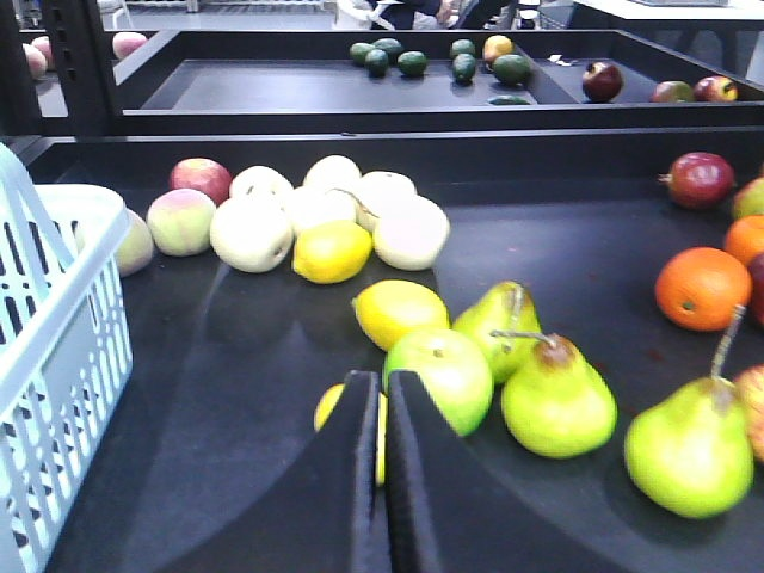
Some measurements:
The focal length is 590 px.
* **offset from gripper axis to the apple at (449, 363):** Right by 5 centimetres, down by 14 centimetres.
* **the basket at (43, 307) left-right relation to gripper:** Left.
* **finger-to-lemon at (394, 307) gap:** 38 centimetres.
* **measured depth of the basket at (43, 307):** 32 centimetres.
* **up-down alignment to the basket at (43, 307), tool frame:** Down by 6 centimetres.
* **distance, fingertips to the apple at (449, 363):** 30 centimetres.
